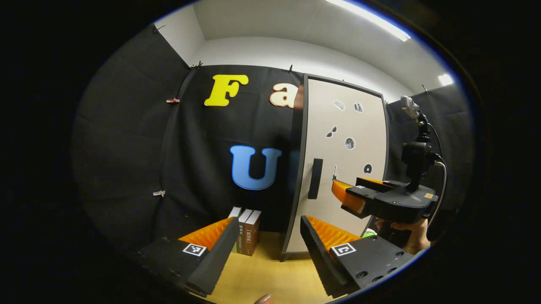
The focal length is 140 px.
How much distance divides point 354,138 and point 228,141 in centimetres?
71.6

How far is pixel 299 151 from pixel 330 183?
0.17 metres

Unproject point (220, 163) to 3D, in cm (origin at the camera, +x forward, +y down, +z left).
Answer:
(83.6, 6.6, 31.1)

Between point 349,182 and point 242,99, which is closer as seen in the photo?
point 349,182

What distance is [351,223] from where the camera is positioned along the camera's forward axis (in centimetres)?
41.5

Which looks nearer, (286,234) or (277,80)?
(286,234)

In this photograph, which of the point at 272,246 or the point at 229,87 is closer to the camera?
the point at 272,246

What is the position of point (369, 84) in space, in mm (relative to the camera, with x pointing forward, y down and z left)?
(960, -856, -1086)

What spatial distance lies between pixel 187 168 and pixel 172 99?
1.897 feet

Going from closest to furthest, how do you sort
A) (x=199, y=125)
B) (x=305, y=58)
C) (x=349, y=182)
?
(x=349, y=182) < (x=199, y=125) < (x=305, y=58)

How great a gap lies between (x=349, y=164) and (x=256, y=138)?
610mm

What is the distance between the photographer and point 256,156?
0.87 metres

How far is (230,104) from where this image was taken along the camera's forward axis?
0.85 meters

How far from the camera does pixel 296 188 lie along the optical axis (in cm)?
43.2

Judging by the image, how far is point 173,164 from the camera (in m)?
0.76

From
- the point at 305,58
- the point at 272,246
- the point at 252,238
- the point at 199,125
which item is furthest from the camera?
the point at 305,58

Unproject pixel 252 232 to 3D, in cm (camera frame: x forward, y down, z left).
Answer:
(48.5, 37.9, 6.7)

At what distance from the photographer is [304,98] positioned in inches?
17.43

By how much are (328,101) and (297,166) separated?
0.981ft

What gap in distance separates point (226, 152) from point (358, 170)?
0.74 m

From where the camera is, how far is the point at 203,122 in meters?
0.82

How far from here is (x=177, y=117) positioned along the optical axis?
765 mm

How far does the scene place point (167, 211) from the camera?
712 millimetres
